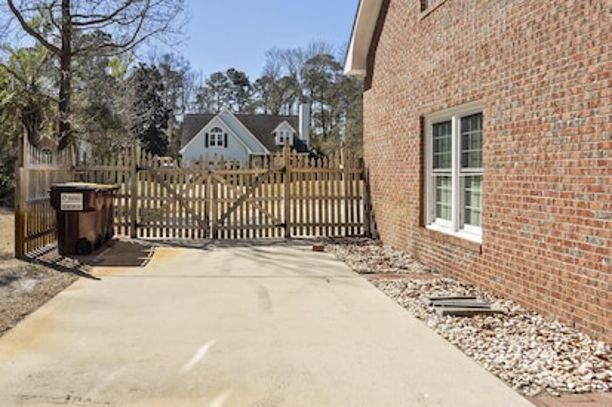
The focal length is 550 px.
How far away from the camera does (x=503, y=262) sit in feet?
21.4

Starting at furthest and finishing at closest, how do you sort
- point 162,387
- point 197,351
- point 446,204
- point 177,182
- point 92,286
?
point 177,182 → point 446,204 → point 92,286 → point 197,351 → point 162,387

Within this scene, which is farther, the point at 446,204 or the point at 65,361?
the point at 446,204

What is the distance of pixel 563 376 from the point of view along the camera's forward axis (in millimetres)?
4282

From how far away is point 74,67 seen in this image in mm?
17108

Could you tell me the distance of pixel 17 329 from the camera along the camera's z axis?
4.86m

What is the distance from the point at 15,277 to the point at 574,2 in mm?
7114

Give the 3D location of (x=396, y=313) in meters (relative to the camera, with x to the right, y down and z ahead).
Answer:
(0.93, 1.14, 6.01)

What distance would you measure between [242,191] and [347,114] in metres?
36.5

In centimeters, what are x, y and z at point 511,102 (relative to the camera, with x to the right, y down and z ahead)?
(224, -112, 623)

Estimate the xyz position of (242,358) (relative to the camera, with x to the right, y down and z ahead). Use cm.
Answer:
(-51, 121, 438)

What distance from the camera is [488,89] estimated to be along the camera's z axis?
673 centimetres

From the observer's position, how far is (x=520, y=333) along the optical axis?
5322mm

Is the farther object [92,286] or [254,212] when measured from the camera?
[254,212]

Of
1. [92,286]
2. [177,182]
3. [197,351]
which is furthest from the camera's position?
[177,182]

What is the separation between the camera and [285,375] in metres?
4.07

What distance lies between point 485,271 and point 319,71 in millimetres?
47191

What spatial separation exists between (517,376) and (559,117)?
252 cm

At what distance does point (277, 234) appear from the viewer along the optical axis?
12.0 meters

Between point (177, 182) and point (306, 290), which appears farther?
point (177, 182)

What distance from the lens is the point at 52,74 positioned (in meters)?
17.8

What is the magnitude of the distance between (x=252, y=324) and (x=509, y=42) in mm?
4146

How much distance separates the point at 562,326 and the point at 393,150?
5283mm
